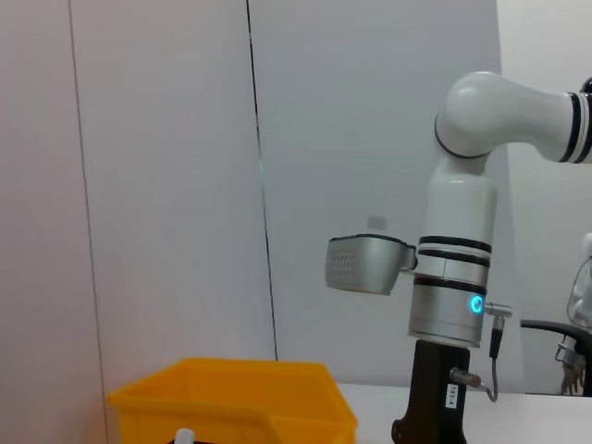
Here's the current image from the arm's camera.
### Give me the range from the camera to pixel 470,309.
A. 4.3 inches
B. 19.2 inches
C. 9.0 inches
B

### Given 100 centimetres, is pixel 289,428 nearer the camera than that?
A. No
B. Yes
B

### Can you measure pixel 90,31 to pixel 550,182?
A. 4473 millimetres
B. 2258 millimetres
B

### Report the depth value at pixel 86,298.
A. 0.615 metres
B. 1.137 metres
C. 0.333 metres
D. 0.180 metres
A

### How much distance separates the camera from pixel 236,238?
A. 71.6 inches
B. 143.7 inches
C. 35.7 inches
C

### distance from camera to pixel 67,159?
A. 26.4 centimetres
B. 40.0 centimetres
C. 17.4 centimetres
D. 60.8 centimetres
D

